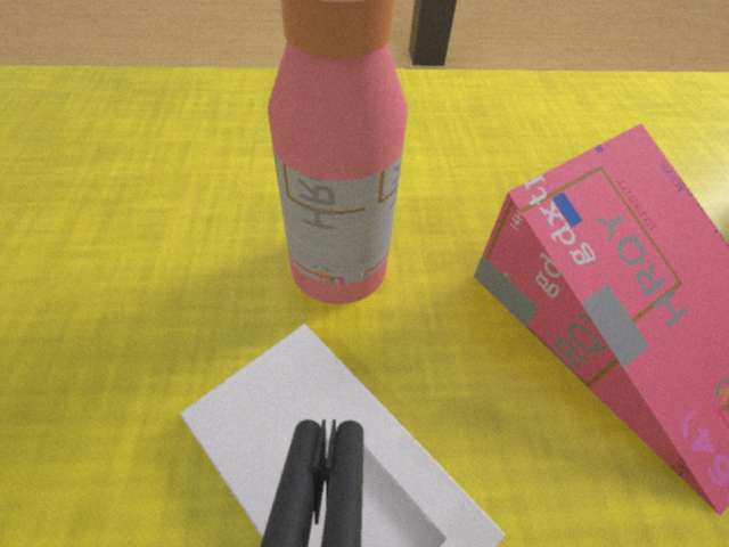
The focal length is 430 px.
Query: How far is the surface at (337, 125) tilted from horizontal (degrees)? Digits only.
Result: 68
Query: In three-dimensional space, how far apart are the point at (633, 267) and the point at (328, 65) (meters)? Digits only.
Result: 0.136
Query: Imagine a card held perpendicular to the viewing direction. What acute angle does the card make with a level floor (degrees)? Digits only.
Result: 38
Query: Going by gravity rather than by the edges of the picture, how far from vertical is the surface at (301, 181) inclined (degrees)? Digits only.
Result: 0
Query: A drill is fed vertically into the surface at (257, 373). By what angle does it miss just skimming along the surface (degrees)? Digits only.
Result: 90
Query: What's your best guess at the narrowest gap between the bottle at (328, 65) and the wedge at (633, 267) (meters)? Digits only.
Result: 0.041
